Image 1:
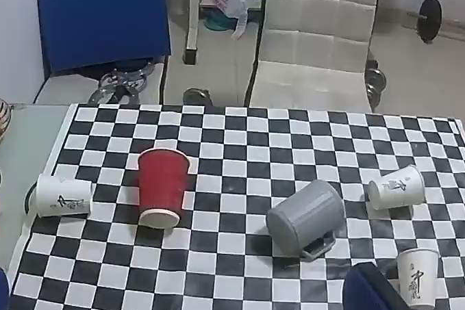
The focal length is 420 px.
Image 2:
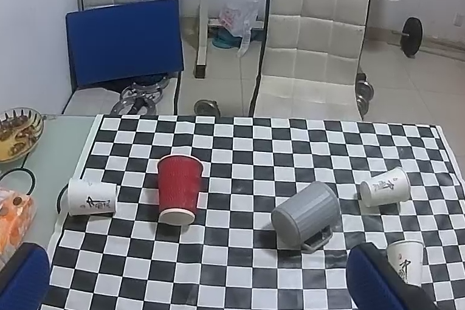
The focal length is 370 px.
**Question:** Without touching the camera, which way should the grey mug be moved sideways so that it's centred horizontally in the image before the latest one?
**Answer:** left

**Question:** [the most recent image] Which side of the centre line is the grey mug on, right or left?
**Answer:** right

